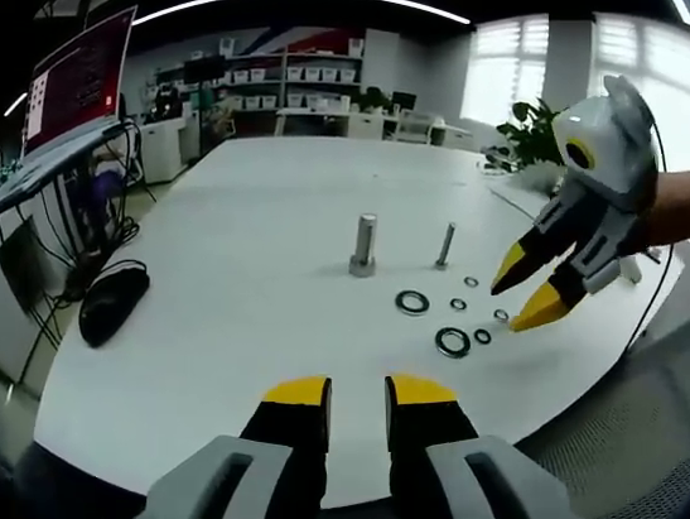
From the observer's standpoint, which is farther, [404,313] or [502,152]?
[502,152]

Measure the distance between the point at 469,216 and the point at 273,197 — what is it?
376 millimetres

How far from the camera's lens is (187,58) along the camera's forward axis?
3495mm

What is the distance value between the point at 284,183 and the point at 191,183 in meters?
0.233

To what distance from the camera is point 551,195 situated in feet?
2.421

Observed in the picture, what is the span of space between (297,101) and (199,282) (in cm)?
515.2

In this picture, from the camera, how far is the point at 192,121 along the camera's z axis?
299.8 centimetres

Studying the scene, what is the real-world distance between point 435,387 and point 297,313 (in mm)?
176

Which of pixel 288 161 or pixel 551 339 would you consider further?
pixel 288 161

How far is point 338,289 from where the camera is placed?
0.279 m

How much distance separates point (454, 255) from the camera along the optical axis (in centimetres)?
35.1

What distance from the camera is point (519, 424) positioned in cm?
14.9

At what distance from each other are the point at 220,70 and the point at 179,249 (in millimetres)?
3886

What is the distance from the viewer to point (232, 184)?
0.520 m

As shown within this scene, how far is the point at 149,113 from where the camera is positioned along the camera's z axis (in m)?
3.254

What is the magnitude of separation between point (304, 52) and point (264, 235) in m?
5.431

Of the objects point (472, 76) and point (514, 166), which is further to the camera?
point (472, 76)

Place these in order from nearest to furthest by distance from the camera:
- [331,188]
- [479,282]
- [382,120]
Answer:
[479,282], [331,188], [382,120]

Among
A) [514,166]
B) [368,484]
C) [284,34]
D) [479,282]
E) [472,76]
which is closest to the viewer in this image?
[368,484]

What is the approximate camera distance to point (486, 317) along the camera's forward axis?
25.3 centimetres

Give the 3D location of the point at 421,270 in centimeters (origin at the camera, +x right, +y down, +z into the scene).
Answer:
(9.4, 1.4, 31.6)

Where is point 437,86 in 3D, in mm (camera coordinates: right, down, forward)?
(1748, -3332, 4120)

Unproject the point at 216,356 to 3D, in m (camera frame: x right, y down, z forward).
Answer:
(-0.109, 0.082, 0.196)
